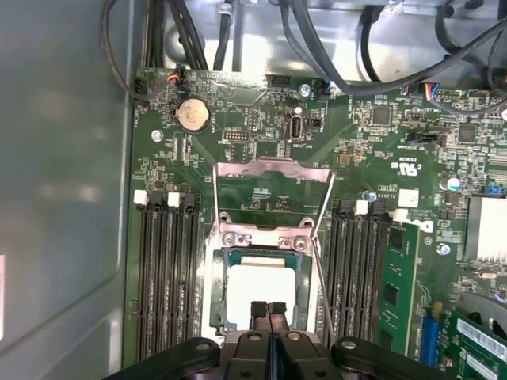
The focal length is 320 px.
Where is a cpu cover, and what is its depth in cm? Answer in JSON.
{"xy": [272, 167], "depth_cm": 20.1}
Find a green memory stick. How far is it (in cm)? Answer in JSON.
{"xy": [394, 284], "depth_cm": 19.0}
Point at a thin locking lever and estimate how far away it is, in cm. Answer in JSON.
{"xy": [322, 281], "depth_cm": 20.6}
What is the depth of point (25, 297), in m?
0.118
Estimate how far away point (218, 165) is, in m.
0.195
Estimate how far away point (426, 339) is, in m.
0.207
